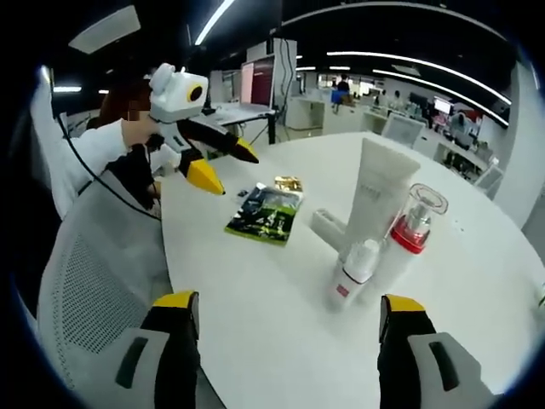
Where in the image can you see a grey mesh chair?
(94,281)

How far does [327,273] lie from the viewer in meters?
0.25

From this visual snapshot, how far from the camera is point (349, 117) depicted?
7.944 feet

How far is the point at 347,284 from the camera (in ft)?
0.55

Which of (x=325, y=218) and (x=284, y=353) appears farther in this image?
(x=325, y=218)

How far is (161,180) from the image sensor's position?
0.49 meters

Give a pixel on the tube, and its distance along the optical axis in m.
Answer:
[375, 200], 0.160 m

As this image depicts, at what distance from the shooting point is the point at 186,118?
0.679 feet

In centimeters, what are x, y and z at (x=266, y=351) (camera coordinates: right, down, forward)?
(-2.1, 16.2, 16.4)

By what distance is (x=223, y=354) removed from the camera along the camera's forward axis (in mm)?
155

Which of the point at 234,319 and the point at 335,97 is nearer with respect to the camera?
the point at 234,319

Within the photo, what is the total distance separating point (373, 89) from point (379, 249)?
5.56 meters

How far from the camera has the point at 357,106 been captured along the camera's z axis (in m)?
2.39

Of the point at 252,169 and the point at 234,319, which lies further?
the point at 252,169

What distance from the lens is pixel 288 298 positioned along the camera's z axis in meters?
0.22

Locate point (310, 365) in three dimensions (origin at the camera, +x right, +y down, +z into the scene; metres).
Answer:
(0.030, 0.175, 0.149)

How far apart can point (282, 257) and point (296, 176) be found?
0.27 metres

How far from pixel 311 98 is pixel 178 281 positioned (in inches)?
150.27

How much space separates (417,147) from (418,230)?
2.34m
